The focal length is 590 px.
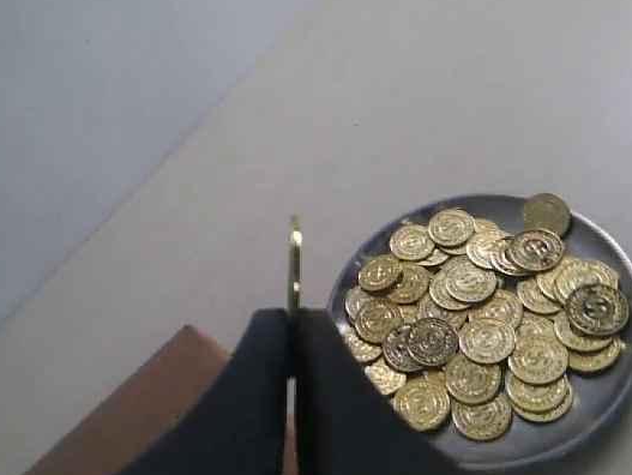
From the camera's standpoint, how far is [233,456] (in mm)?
69

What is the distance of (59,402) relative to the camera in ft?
1.67

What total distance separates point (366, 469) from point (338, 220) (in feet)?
1.50

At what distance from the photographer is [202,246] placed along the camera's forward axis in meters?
0.57

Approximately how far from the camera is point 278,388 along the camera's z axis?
8.8 cm

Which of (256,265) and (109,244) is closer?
(256,265)

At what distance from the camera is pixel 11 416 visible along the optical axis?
0.52 metres

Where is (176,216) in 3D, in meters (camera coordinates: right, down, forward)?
(-0.147, -0.022, 0.619)

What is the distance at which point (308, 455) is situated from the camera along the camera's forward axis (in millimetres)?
88

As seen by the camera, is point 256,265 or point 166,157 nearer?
point 256,265

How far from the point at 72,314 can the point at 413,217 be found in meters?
0.34

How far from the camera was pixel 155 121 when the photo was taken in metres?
0.68

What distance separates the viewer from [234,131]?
683mm

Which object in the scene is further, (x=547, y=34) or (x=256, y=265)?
(x=547, y=34)

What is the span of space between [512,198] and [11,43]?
1.537 feet

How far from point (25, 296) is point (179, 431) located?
2.044 ft

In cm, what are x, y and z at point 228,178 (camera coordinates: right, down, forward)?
(-9.4, -6.4, 62.6)

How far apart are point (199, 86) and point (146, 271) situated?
0.26 meters

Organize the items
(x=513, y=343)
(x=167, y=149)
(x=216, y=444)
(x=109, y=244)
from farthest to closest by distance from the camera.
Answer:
(x=167, y=149), (x=109, y=244), (x=513, y=343), (x=216, y=444)

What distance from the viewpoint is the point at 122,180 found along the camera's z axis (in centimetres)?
67.0

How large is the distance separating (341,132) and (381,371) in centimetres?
27.8

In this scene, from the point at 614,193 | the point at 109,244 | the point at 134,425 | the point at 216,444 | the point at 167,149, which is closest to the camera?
the point at 216,444

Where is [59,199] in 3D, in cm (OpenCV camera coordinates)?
(-27.3, -4.0, 62.0)
